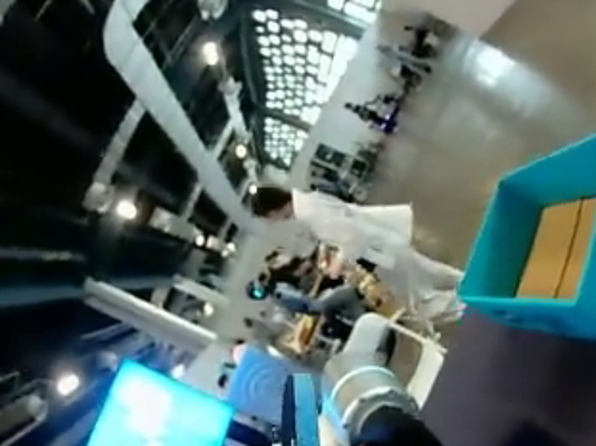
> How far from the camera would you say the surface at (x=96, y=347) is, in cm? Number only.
638.9
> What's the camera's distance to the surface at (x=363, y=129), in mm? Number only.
8032
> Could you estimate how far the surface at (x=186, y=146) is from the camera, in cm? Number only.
761.9
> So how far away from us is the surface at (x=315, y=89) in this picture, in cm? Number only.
819.3
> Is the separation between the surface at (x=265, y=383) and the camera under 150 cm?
No
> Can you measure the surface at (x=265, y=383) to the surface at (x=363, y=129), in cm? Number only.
603.2
